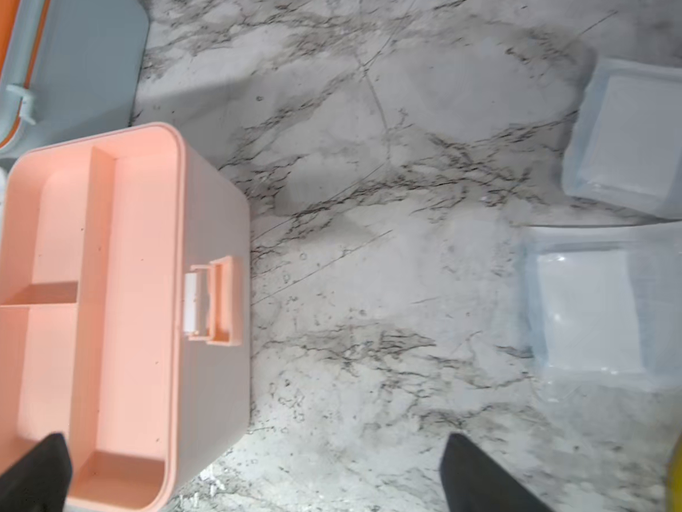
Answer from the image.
If I'm looking through this camera, how far away is the surface at x=66, y=113? Answer in centimetres. -> 29.9 cm.
Which is closer to the camera if you compare the surface at x=544, y=217 and the surface at x=217, y=103? -> The surface at x=544, y=217.
From the camera, how far is the surface at x=451, y=271? Answer in centimetres. -> 32.5 cm.
How long would a straight line from the surface at x=544, y=217 to the surface at x=265, y=217 be? Answer in centimetres. -> 22.0 cm.
depth of the surface at x=408, y=225
Answer in centimetres. -> 33.4 cm.
Determine whether the surface at x=265, y=217 is positioned at a distance of less than 20 cm from the camera. -> No.
From this vantage point, how far off is the surface at x=449, y=280? Answer in centimetres. -> 32.4 cm.
